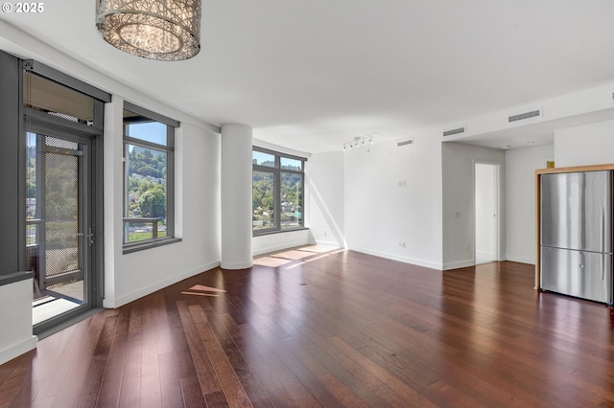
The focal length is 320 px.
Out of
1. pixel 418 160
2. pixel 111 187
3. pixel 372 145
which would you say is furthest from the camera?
pixel 372 145

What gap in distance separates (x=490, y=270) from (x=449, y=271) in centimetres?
84

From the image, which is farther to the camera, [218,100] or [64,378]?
[218,100]

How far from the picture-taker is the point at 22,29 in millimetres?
2754

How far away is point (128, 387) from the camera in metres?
2.31

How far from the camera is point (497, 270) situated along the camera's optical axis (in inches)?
242

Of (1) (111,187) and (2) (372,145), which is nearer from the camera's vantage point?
(1) (111,187)

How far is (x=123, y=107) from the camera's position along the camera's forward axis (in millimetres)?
4230

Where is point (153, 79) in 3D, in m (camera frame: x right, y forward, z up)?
(-1.85, 3.88, 1.50)

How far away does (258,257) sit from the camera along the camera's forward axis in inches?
300

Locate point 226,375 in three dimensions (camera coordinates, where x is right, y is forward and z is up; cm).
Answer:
(-62, 247, -132)

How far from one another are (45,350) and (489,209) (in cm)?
791

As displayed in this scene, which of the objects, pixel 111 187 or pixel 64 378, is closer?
pixel 64 378

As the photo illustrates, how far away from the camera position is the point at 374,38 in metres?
2.84

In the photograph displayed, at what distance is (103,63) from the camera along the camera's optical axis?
11.2ft

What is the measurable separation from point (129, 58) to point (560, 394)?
469 cm

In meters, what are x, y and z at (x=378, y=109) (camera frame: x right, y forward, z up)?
(1.11, 4.97, 1.46)

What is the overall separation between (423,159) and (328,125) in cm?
210

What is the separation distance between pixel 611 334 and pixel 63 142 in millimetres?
6103

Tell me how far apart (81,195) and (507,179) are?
25.8ft

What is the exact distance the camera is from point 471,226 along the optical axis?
257 inches

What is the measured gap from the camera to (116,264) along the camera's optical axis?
4.05 m

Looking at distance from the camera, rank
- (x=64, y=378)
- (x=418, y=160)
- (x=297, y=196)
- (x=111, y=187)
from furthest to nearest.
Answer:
1. (x=297, y=196)
2. (x=418, y=160)
3. (x=111, y=187)
4. (x=64, y=378)
